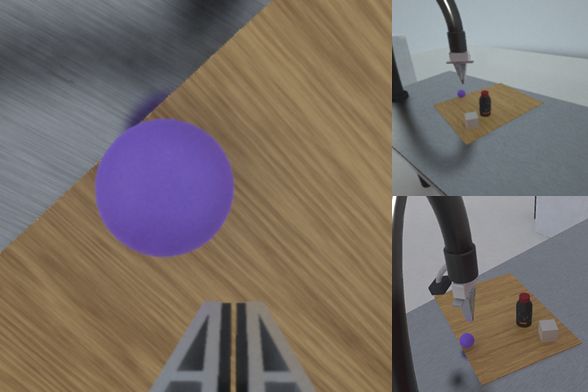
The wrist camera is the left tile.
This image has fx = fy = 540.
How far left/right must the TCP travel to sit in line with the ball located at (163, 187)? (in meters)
left by 0.018 m
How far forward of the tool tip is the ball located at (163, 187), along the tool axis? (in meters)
about 0.039 m
